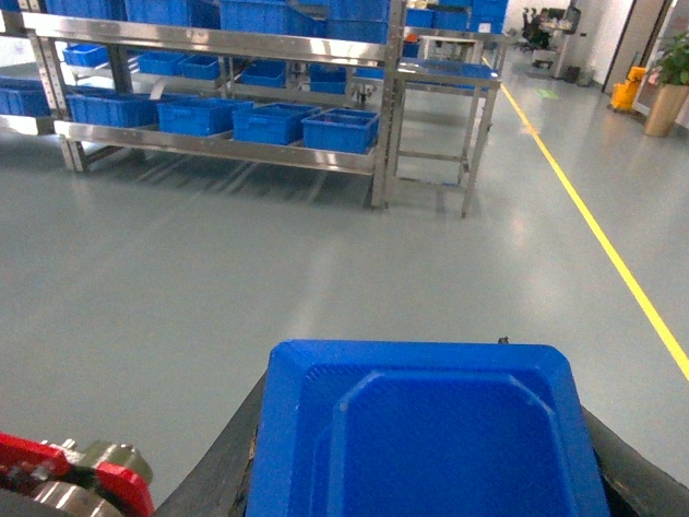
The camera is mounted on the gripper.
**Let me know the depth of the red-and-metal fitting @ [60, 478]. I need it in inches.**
It's 15 in away.

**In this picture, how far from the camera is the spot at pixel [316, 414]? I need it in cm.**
It's roughly 6 cm from the lens.

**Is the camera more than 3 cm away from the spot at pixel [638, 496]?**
yes

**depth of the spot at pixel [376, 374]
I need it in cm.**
Depth: 6 cm.

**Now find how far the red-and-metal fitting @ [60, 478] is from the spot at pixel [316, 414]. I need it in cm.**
Approximately 42 cm.

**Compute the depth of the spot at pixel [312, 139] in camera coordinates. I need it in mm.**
2363 mm, roughly.

